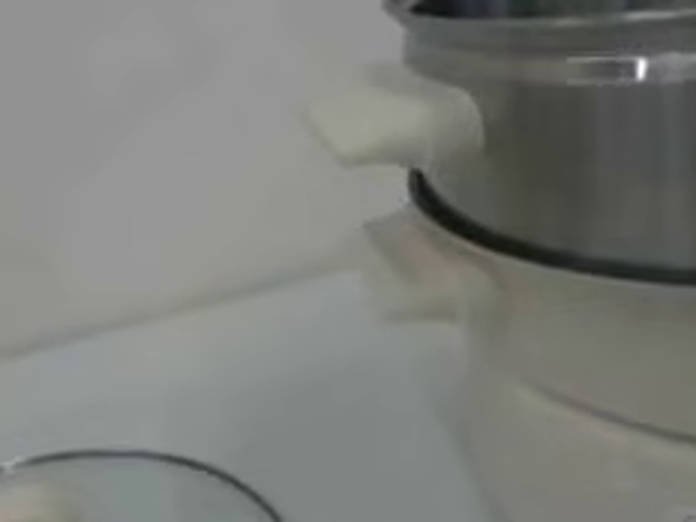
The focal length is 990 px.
[request] Which is farther from the spot the photo was taken from, the spot at <412, 121> or the spot at <220, 364>?
[reply] the spot at <220, 364>
[request] Estimate the distance from the camera to the spot at <271, 229>.
[reply] about 69.4 cm
[request] Guess how far the spot at <487, 487> is from the lens.
[reply] about 42.8 cm
[request] What is the distance between the camera and the spot at <286, 49>?
[reply] about 65.3 cm
[request] checking depth order, the spot at <463, 187> or the spot at <661, 148> nearer the camera?
[reply] the spot at <661, 148>
[request] Could you tell me how far apart the spot at <220, 364> and the spot at <661, 148> really are?
[reply] about 37.9 cm
